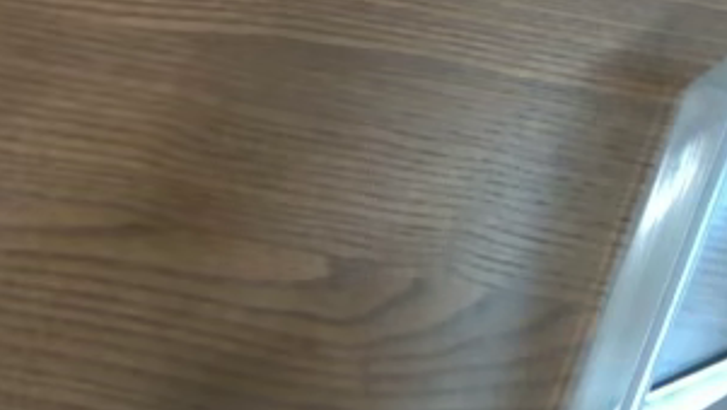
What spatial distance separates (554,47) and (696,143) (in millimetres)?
70

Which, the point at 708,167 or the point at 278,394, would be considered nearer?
the point at 708,167

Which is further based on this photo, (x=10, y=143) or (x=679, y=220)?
(x=10, y=143)

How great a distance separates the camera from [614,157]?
0.331m

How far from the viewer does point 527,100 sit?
0.333 meters

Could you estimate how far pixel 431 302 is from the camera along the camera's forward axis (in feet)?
1.082

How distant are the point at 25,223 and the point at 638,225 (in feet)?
0.856

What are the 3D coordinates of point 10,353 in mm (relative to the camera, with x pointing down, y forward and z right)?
(64, 334, -152)

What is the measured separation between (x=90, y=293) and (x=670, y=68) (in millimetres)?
263

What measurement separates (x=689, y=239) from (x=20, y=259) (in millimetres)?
268

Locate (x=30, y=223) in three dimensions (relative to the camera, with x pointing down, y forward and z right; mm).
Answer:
(8, 337, -143)

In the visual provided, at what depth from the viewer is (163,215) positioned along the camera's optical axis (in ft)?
1.100

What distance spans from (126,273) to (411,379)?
13.0 centimetres

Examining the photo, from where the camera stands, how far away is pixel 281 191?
13.16 inches

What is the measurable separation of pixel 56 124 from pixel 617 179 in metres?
0.239

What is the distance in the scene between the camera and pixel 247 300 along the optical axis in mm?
332

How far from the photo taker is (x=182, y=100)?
338 mm

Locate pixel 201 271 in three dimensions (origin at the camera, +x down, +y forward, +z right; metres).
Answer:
(0.029, 0.334, -0.069)

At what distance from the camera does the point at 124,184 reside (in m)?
0.337

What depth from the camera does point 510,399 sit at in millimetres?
327
